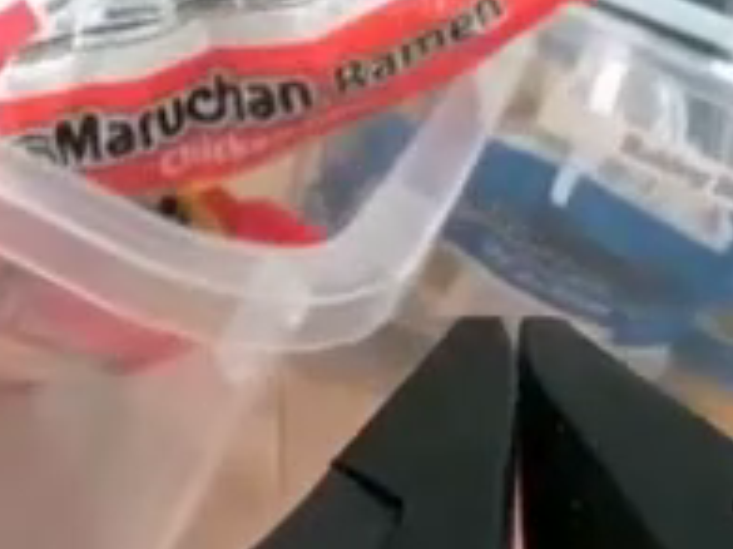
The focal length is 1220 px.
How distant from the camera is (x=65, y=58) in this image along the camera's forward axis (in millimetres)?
208

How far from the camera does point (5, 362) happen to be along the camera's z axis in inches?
7.45

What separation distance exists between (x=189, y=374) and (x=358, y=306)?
3.3 cm

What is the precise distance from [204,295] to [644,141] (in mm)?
228

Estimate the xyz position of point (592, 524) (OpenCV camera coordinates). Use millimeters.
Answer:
(14, 16, 78)

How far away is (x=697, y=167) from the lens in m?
0.358

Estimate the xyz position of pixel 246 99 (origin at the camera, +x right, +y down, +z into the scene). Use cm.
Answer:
(-2.1, -3.1, 21.3)

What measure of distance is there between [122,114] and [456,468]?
0.486ft

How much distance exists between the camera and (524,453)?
0.304ft

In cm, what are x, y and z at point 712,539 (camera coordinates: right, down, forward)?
(1.9, 1.4, 6.7)

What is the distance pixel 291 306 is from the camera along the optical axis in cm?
15.6

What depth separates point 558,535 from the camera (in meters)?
0.088

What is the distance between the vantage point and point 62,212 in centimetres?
15.9

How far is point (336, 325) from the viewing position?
0.162 meters

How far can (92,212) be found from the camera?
0.160 m

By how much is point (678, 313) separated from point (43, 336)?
0.241m
